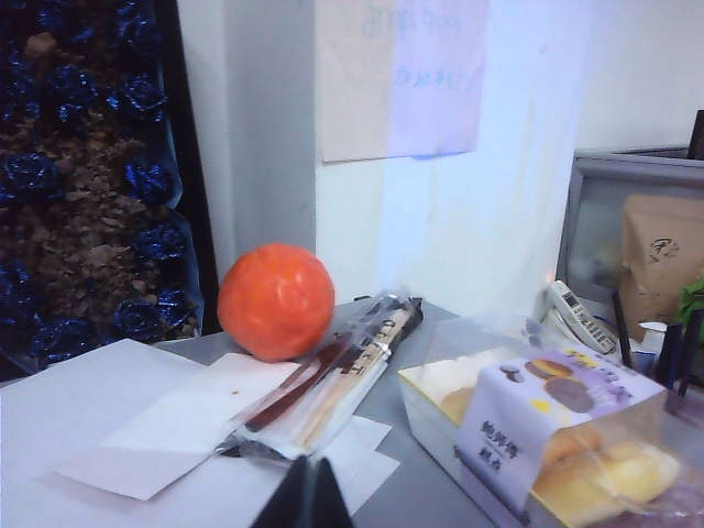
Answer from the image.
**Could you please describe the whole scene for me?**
A round orange object sits on a grey surface beside sheets of white paper and a clear packet of wrapped utensils. To the right is a box of baked goods with a purple printed sleeve, with a telephone and a brown paper bag behind it. A dark-framed display of shiny blue flower-like shapes is on the left, and a sheet of paper hangs on the wall.

**Which of the spot at x=31, y=316 or the spot at x=568, y=480 is the shorter distance from the camera?**
The spot at x=568, y=480.

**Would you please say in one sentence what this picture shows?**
The picture shows a tabletop with a round orange object, a packet of wrapped utensils, white paper and a box of baked goods.

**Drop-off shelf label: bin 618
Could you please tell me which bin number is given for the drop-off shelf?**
The drop-off shelf is labelled bin 618.

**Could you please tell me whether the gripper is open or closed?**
The gripper looks closed.

**what depth is the orange ball near x=274, y=303 at**
30.7 centimeters.

